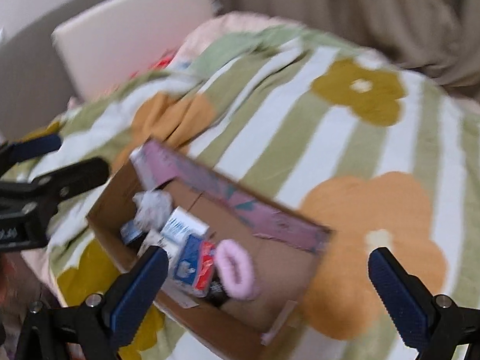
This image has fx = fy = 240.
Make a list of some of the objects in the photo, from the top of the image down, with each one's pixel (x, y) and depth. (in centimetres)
1. crumpled clear plastic bag: [154, 207]; 33.5 cm
2. white small box: [181, 223]; 32.8 cm
3. pink fuzzy ring: [234, 265]; 28.6 cm
4. blue and red packet: [194, 271]; 26.7 cm

